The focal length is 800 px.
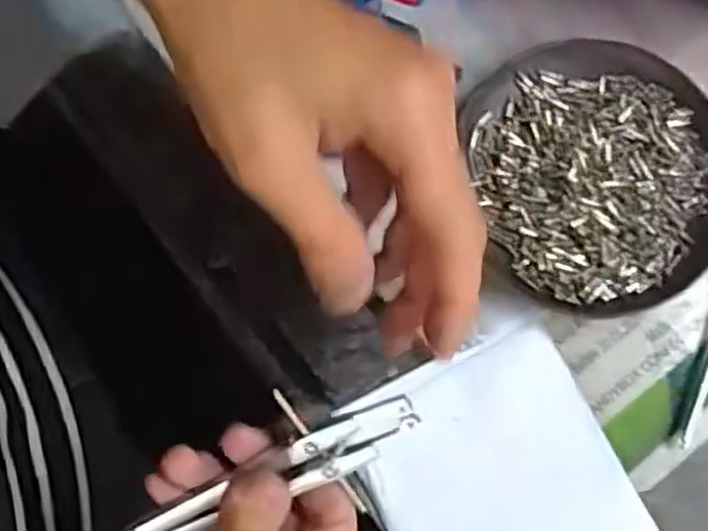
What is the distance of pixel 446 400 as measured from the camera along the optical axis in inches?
12.86

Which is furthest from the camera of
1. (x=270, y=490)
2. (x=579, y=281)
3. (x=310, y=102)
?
(x=579, y=281)

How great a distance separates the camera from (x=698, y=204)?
32.1cm

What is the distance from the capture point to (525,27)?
358 millimetres

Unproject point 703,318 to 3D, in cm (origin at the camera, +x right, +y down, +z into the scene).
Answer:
(14.7, 2.2, 32.3)

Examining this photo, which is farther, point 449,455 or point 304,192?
point 449,455

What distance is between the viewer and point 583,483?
31.7 cm

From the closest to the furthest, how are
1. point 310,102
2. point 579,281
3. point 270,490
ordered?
point 310,102 < point 270,490 < point 579,281

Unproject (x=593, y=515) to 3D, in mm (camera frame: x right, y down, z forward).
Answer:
(97, 101, 314)

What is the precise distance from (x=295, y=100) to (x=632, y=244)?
0.547ft

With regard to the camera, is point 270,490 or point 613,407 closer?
point 270,490

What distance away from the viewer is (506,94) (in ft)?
1.11

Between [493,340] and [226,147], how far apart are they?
6.02 inches

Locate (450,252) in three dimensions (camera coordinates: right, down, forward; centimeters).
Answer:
(2.9, -0.4, 23.6)

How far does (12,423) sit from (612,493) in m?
0.29

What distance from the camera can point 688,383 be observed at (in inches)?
12.63

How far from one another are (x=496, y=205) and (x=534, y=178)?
0.064 feet

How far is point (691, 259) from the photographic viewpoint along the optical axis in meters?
0.32

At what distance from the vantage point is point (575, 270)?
0.32m

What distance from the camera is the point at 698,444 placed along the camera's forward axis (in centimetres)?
31.6

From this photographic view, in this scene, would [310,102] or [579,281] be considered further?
[579,281]

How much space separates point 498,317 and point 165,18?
0.582 feet

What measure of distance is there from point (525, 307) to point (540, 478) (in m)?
0.07
